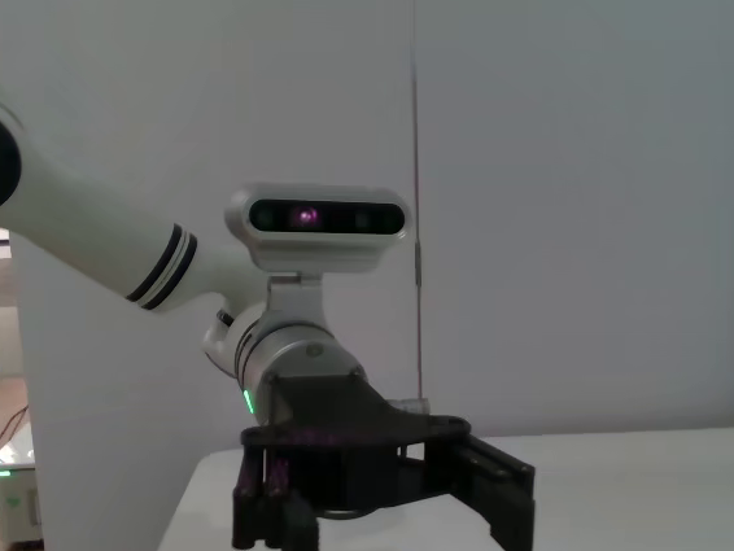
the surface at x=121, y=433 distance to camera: 80.4 cm
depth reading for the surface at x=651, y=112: 76.7 cm
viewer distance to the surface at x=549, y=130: 76.7 cm
